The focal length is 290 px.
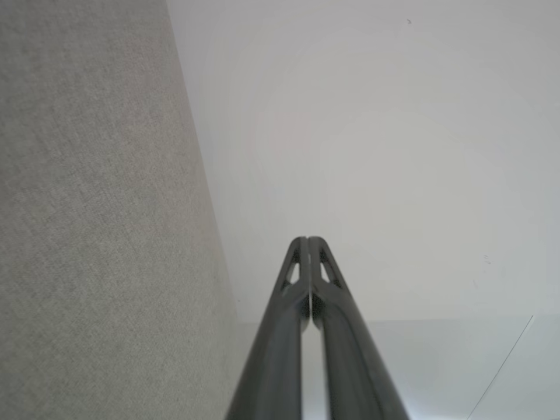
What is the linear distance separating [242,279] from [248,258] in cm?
8.2

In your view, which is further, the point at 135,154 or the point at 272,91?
the point at 272,91

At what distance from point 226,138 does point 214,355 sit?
382mm

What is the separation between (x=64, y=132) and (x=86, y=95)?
33 millimetres

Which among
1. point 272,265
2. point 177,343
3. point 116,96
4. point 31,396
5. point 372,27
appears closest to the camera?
point 31,396

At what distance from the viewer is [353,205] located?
0.62m

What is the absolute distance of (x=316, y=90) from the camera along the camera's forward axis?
50.5 centimetres

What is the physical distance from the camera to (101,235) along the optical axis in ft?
0.69

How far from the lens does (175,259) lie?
0.31m

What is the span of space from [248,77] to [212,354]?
0.45 metres

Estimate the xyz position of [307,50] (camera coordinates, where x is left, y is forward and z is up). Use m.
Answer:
(-0.046, 0.473, 0.270)

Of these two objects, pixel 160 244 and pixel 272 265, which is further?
pixel 272 265

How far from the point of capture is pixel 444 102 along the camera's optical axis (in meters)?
0.47

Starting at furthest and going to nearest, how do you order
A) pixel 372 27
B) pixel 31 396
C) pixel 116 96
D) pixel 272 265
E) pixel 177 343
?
pixel 272 265
pixel 372 27
pixel 177 343
pixel 116 96
pixel 31 396

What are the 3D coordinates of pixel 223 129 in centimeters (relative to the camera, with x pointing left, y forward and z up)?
(10.9, 57.1, 15.8)

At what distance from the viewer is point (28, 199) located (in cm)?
16.1

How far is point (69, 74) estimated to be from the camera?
186mm

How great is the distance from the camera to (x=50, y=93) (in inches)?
6.81

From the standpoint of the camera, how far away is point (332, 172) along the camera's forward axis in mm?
587

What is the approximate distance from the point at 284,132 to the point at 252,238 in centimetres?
28.1

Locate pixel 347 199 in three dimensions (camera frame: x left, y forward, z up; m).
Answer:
(-0.147, 0.616, 0.025)

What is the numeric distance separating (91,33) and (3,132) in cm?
10.2

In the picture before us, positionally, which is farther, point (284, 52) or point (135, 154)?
point (284, 52)
